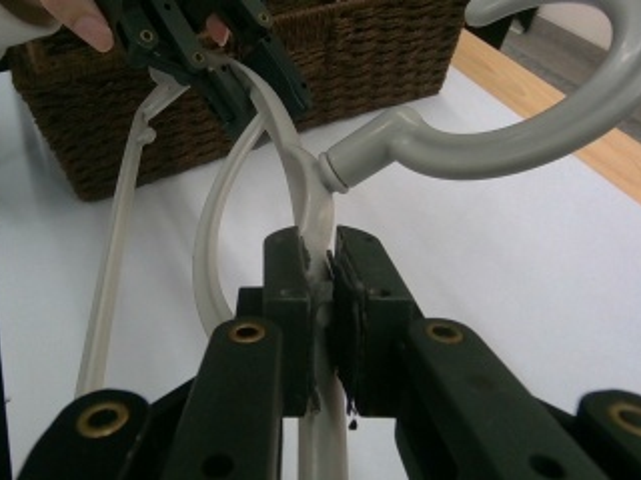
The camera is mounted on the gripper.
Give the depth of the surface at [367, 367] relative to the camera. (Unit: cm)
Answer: Depth: 7.9 centimeters.
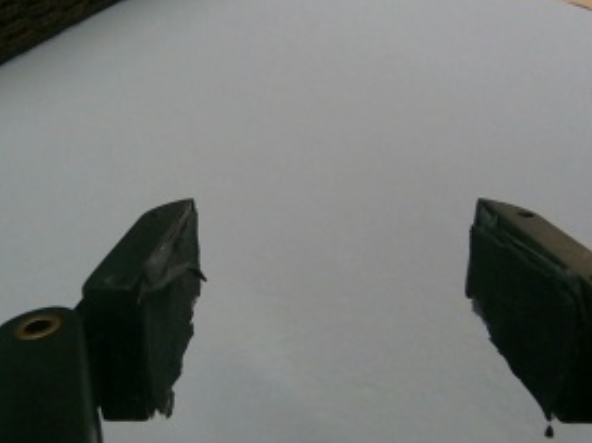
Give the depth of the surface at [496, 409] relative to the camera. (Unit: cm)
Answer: Depth: 19.8 centimeters.
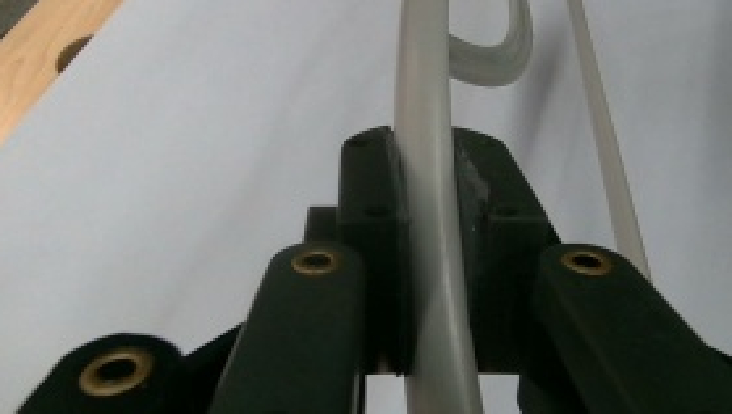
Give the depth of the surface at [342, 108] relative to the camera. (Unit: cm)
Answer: Depth: 37.2 centimeters.
